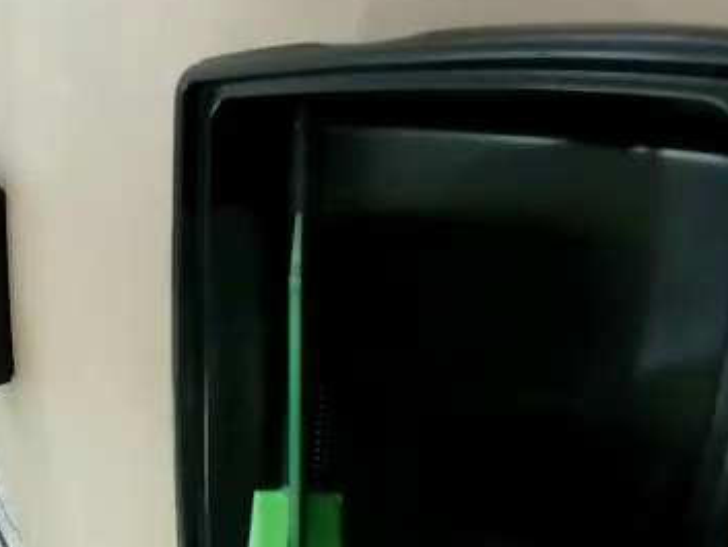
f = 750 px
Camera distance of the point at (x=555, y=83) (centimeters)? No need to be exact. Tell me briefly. Close to 11cm.
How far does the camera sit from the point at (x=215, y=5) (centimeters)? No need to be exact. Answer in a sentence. Its depth is about 25cm.
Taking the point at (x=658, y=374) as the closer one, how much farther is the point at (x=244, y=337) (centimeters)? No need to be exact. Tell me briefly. Close to 6cm.
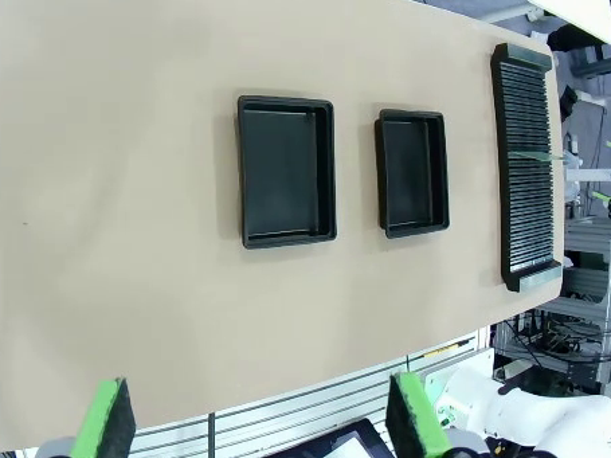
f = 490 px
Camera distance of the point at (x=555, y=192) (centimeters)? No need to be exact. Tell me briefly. Close to 100cm.
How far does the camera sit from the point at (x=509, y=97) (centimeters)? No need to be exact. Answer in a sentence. Its depth is about 87cm.
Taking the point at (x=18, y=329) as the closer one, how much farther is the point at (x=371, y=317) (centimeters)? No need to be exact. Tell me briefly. Close to 27cm.
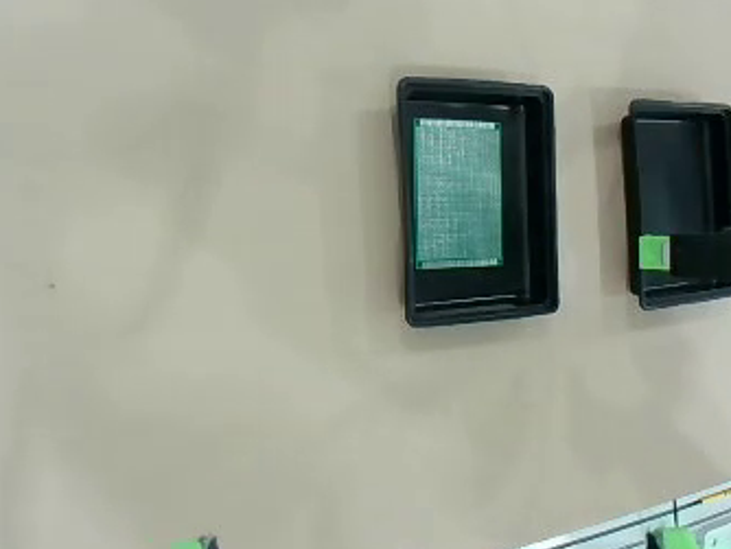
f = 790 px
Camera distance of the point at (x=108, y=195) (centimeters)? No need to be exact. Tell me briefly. Close to 53cm.
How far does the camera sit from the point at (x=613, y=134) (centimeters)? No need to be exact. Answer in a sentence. Its depth is about 69cm.
